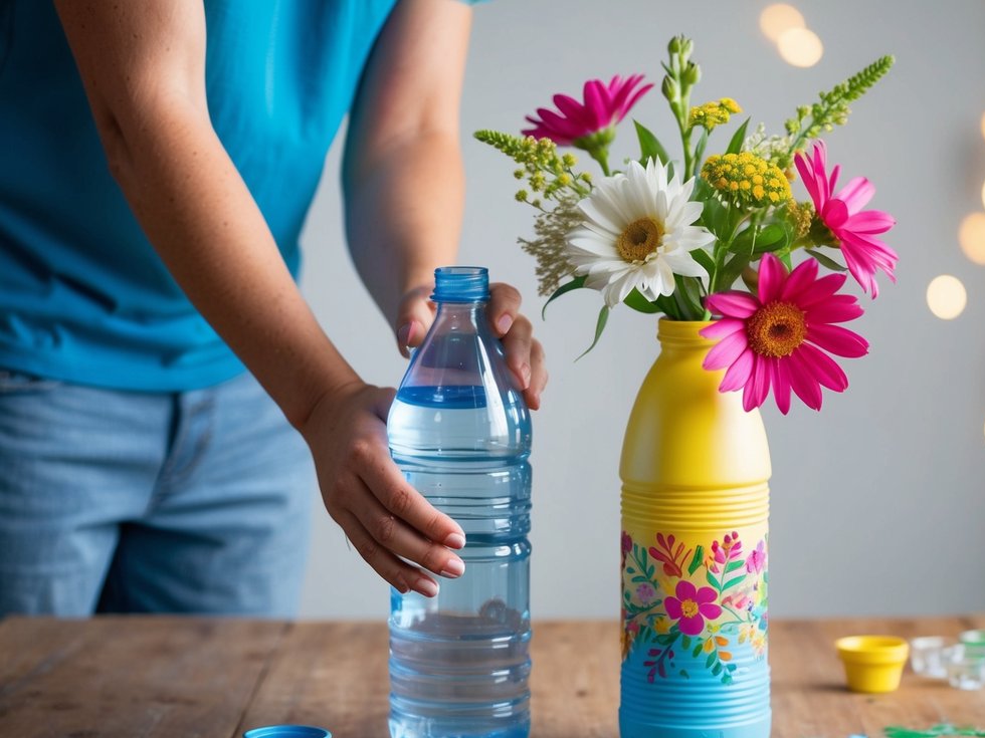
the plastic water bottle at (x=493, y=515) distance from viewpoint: 1.367 meters
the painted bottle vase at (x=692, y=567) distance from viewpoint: 1.225 meters
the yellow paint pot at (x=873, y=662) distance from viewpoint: 1.412 meters
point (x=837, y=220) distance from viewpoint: 1.205 meters
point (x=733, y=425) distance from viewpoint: 1.230 meters
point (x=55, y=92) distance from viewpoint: 1.475 meters
